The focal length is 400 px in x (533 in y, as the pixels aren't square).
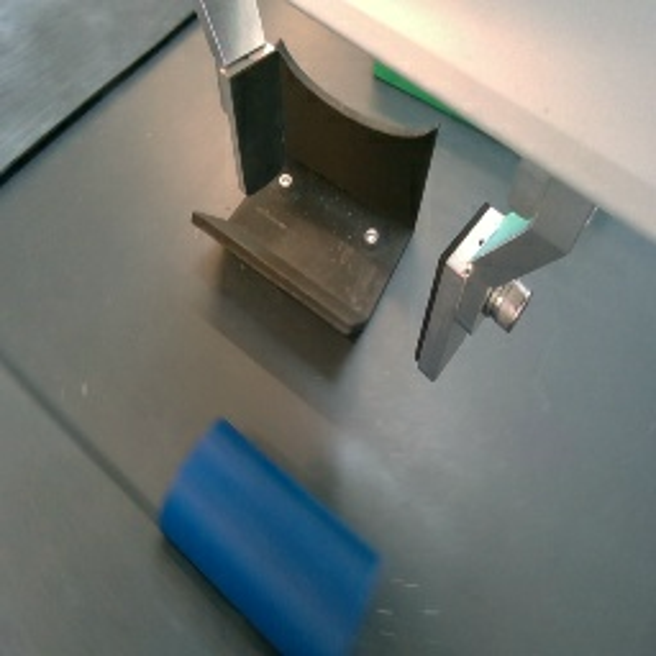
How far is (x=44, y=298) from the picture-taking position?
0.276 m

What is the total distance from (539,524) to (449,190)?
19.5 cm

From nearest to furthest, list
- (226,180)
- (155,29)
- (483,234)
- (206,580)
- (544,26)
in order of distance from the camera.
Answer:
(544,26)
(483,234)
(206,580)
(226,180)
(155,29)

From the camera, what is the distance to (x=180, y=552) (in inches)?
8.05

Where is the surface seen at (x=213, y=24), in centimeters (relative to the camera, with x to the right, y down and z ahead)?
(-3.6, -7.6, 13.2)

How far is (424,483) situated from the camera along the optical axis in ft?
0.760

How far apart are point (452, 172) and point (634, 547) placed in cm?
22.7

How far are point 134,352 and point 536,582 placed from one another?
10.19 inches

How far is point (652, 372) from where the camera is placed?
26.1 cm

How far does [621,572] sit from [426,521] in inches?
4.12

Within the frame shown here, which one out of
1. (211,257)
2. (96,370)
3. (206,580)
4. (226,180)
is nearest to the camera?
(206,580)

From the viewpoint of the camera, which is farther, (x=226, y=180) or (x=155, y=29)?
(x=155, y=29)

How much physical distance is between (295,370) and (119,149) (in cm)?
21.7

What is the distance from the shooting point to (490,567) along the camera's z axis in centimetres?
21.4

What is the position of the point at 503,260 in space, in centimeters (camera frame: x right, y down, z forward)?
(4.5, -1.3, 9.9)

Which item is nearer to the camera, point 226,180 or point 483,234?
point 483,234

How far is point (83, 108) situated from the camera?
1.154ft

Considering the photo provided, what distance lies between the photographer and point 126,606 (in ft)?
0.571

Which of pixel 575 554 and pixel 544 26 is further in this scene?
pixel 575 554

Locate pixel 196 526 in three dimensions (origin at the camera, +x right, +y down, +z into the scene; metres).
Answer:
(-0.059, 0.071, 0.189)

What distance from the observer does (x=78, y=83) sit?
13.50 inches

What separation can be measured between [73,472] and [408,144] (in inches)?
9.56

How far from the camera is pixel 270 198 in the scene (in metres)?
0.306
